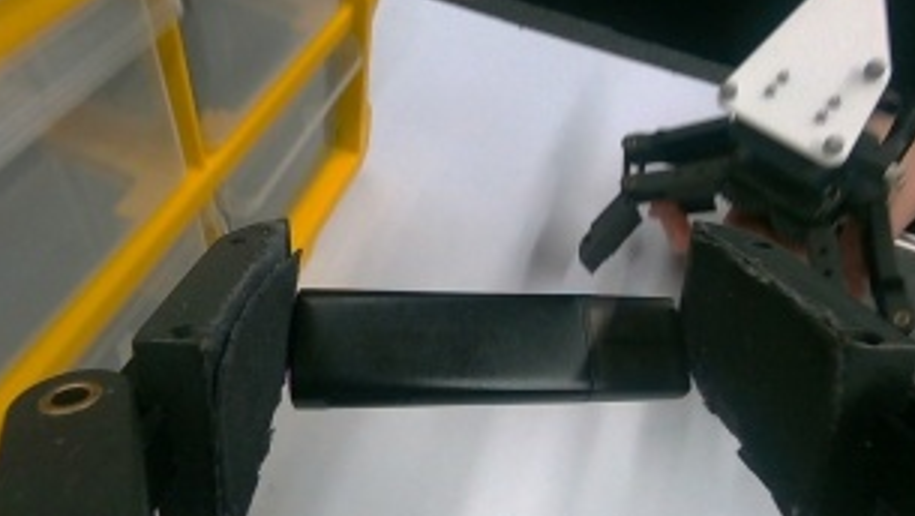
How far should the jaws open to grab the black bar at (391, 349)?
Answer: 1.4 cm
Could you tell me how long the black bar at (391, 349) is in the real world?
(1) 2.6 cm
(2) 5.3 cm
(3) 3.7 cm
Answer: 2
